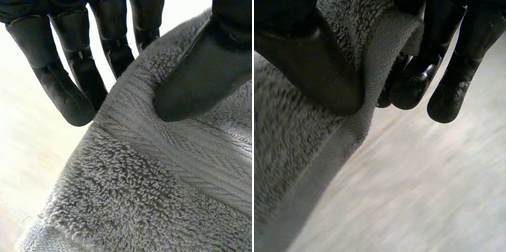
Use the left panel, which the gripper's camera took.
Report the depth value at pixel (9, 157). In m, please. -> 0.609 meters
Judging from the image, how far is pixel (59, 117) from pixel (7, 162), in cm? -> 19.2 centimeters
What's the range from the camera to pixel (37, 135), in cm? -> 62.0 centimeters
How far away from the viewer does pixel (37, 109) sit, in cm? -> 64.9 centimeters
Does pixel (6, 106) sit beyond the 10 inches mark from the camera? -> yep
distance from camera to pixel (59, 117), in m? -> 0.635 meters
